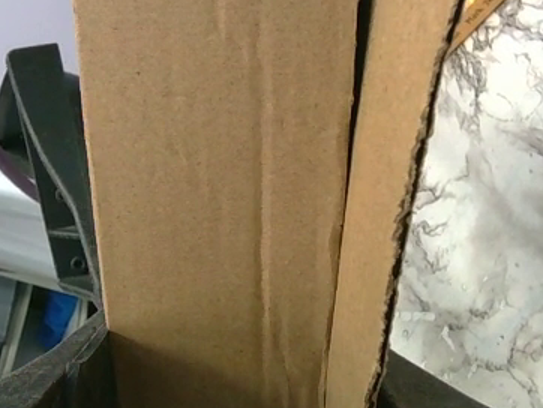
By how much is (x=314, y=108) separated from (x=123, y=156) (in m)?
0.03

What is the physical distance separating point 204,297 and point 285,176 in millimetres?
25

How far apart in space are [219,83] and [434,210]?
363 mm

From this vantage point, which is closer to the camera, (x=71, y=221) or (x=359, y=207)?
(x=359, y=207)

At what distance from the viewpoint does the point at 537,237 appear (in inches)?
13.33

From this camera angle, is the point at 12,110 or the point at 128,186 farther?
the point at 12,110

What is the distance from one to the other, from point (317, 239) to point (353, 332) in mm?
16

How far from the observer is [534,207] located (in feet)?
1.14

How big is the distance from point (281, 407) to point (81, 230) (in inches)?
4.89

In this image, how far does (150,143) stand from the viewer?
0.298ft

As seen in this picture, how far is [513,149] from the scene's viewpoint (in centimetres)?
37.9

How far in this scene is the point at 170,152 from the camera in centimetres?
9.1

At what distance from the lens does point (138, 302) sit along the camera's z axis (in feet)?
0.33

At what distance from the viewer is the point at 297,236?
93mm

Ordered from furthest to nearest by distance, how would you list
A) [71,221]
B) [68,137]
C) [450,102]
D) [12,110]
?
[450,102] > [12,110] > [71,221] > [68,137]

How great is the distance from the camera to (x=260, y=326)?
0.10 meters

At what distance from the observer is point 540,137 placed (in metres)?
0.36

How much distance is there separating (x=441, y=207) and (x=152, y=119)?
0.36 metres

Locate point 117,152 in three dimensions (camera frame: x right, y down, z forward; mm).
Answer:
(-24, -8, 92)

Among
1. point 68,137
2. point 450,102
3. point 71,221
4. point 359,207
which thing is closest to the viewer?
point 359,207

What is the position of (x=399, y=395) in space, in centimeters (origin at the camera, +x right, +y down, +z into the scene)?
(1.9, 2.8, 8.5)

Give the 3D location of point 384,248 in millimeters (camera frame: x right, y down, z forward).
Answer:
(14, 5, 72)

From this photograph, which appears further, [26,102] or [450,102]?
[450,102]
